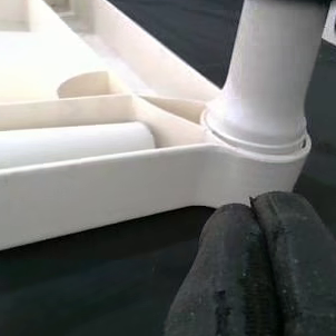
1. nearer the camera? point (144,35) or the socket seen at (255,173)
The socket seen at (255,173).
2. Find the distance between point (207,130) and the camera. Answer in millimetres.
230 mm.
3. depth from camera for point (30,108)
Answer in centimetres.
22.6 cm.
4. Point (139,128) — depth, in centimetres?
23.8 cm.
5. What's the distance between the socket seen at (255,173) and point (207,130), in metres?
0.032 m.
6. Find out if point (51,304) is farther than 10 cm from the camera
Yes.
